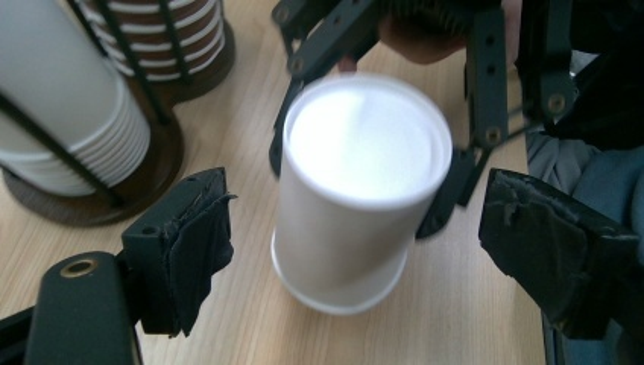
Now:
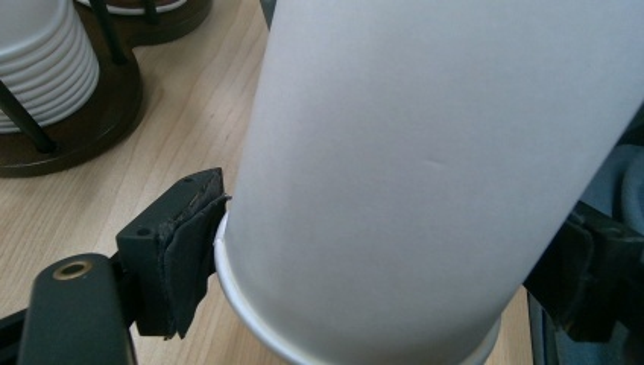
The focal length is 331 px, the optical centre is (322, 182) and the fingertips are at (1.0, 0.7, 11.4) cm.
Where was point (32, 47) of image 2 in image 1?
[104, 133]
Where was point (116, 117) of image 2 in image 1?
[166, 171]
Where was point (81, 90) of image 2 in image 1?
[137, 154]
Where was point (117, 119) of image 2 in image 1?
[167, 172]
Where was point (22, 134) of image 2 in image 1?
[97, 195]
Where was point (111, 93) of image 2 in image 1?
[160, 151]
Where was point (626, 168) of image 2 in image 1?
[638, 175]
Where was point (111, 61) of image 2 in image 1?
[158, 122]
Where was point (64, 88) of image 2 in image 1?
[126, 156]
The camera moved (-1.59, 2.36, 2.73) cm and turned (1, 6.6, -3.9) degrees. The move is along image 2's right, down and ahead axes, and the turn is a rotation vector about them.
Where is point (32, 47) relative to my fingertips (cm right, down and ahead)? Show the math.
In image 1: (104, 133)
Lens distortion: small
Without the rotation = (104, 133) rotated by (-1, -6.6, 3.9) degrees = (50, 117)
Shift in y = 117 − 47 = 70 px
Pixels from centre = 117 − 182 = -65 px
Depth = (focal length × move down − pixels from centre × move ahead) ÷ shift = (331 × 2.36 − (-65) × 2.73) ÷ 70 = (781.16 − (-177.45)) ÷ 70 = 958.61 ÷ 70 = 13.7 cm
Right of the camera = (x − centre x) × depth ÷ focal length = (32 − 322) × 13.7 ÷ 331 = -12.0 cm
Down from the camera = (y − centre y) × depth ÷ focal length = (47 − 182) × 13.7 ÷ 331 = -5.6 cm
Offset = (right, down, depth) − fingertips = (-12.0, -5.6, 13.7) − (1.0, 0.7, 11.4) = (-13.0, -6.3, 2.3) cm
Is that point where the fingertips would close? no
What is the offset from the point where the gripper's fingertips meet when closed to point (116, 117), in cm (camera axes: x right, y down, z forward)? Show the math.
In image 1: (166, 171)
Lens distortion: small
Without the rotation = (166, 171) rotated by (-1, -6.6, 3.9) degrees = (118, 164)
Shift in y = 164 − 117 = 47 px
Pixels from centre = 164 − 182 = -18 px
Depth = (focal length × move down − pixels from centre × move ahead) ÷ shift = (331 × 2.36 − (-18) × 2.73) ÷ 47 = (781.16 − (-49.14)) ÷ 47 = 830.3 ÷ 47 = 17.7 cm
Right of the camera = (x − centre x) × depth ÷ focal length = (116 − 322) × 17.7 ÷ 331 = -11.0 cm
Down from the camera = (y − centre y) × depth ÷ focal length = (117 − 182) × 17.7 ÷ 331 = -3.5 cm
Offset = (right, down, depth) − fingertips = (-11.0, -3.5, 17.7) − (1.0, 0.7, 11.4) = (-12.0, -4.2, 6.3) cm
Is that point where the fingertips would close? no
